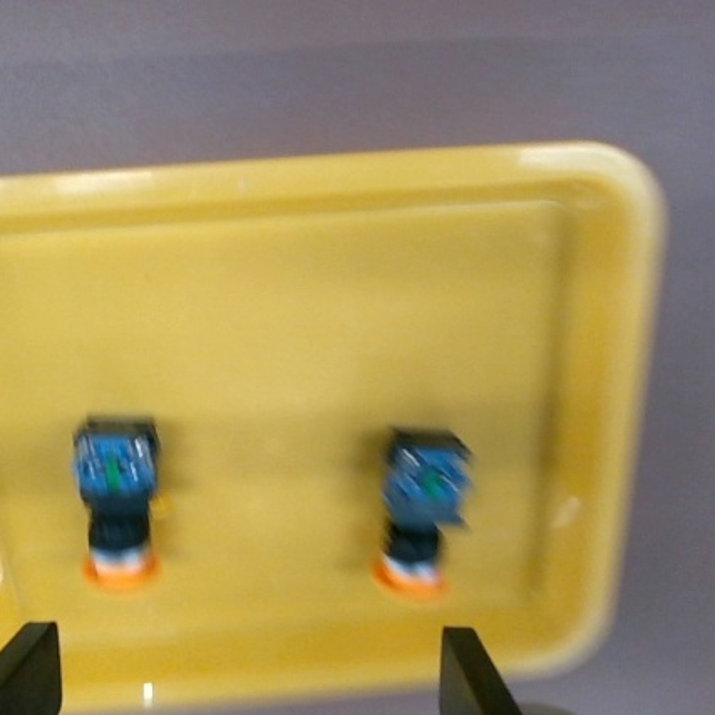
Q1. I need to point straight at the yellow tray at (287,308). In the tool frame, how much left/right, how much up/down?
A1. 0.006 metres right, then 0.087 metres up

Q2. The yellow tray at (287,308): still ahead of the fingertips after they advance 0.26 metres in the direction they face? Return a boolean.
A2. False

